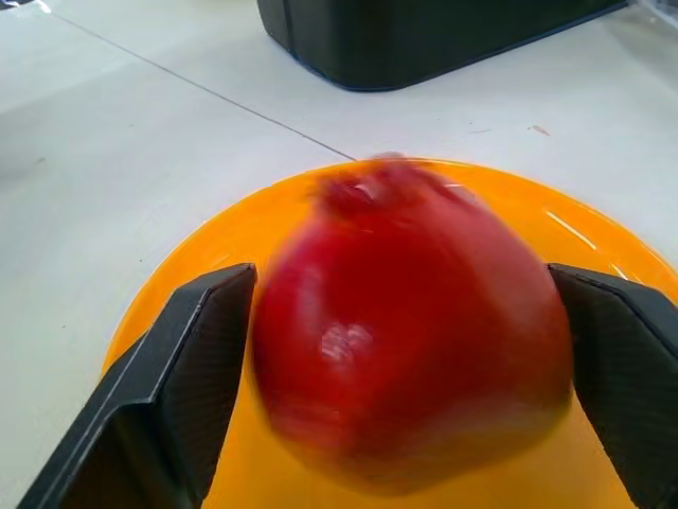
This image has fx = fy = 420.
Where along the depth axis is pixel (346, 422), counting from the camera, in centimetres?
6.9 centimetres or so.
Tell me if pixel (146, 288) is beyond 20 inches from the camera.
No
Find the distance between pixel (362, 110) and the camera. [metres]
That's 0.285 metres.
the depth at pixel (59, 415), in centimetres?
That's 15.4 centimetres.
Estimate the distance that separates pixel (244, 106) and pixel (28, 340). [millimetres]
Around 207 millimetres, point to point.
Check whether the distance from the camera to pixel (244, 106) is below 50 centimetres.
Yes
